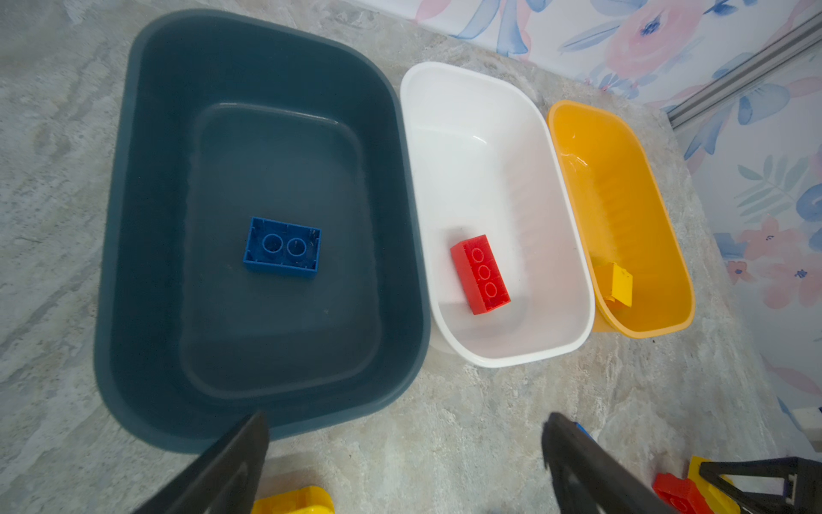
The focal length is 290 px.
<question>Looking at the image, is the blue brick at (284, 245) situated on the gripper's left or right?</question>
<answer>left</answer>
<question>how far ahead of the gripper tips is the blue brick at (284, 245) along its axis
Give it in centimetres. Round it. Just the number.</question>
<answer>13</answer>
